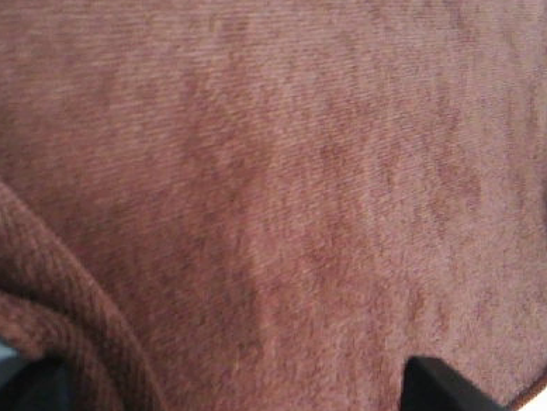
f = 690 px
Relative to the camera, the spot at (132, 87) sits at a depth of 0.130 m.
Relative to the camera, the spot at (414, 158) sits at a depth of 0.203 m.
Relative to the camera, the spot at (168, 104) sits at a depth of 0.136 m.
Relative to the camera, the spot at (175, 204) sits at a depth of 0.137 m.
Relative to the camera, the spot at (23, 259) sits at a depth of 0.107 m.
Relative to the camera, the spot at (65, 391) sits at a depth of 0.113 m.
